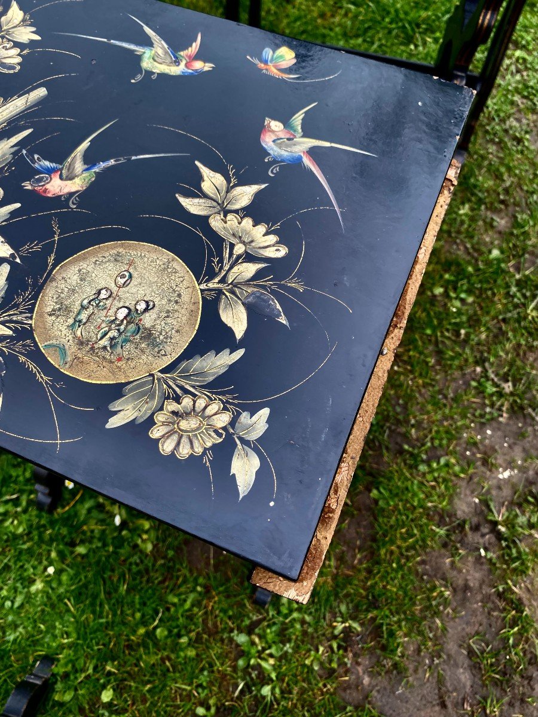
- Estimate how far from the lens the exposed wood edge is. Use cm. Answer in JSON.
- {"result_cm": 52.7}
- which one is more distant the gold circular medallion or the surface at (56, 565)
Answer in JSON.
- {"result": "surface at (56, 565)"}
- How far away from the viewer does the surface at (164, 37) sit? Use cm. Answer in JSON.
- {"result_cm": 58.9}
